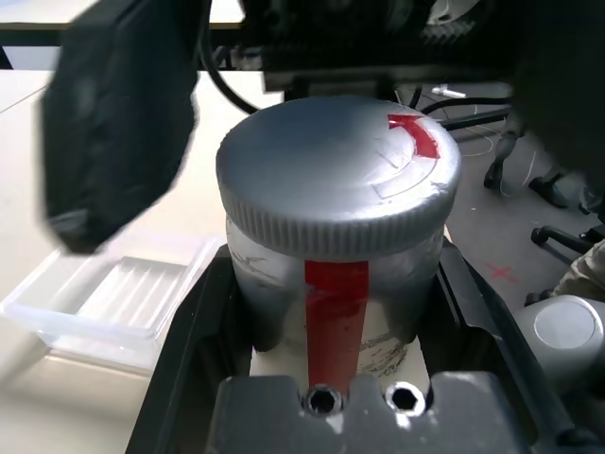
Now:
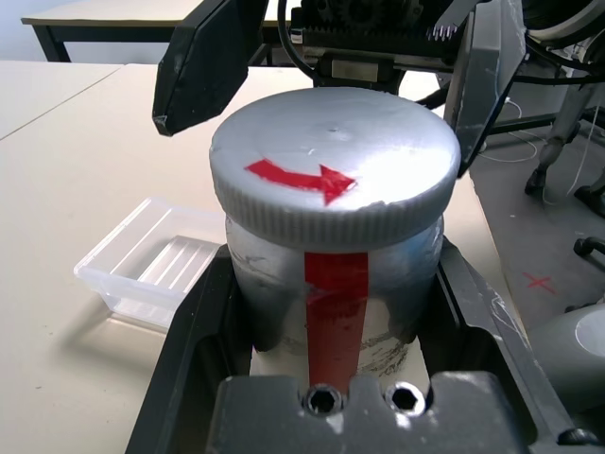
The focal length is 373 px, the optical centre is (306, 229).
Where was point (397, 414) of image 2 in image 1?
on the gripper
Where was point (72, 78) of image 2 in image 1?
[9, 88]
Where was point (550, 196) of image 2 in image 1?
[507, 188]
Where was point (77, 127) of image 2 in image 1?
[13, 141]
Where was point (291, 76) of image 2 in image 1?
[246, 80]
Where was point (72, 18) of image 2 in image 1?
[9, 21]
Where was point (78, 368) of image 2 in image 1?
[9, 418]
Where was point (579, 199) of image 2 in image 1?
[533, 190]
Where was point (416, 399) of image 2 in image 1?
on the gripper
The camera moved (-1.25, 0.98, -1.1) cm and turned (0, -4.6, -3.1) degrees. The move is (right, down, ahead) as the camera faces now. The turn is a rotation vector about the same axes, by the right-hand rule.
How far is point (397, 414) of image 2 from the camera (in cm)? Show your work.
Same point in image 1: it moves with the camera, so can't triangulate
Depth ≈ 5.9 cm
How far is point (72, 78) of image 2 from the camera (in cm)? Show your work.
Same point in image 1: (9, 88)
Lens distortion: too large to triangulate
Depth ≈ 64.8 cm
